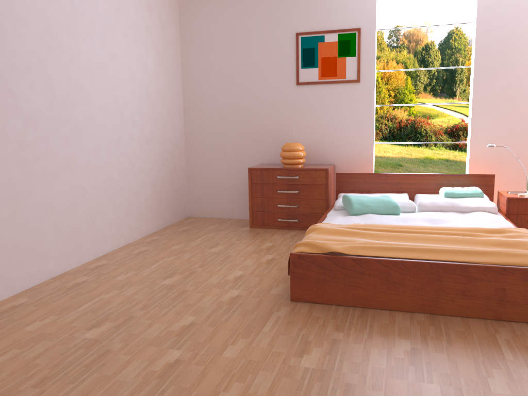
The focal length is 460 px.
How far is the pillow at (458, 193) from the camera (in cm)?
399.1
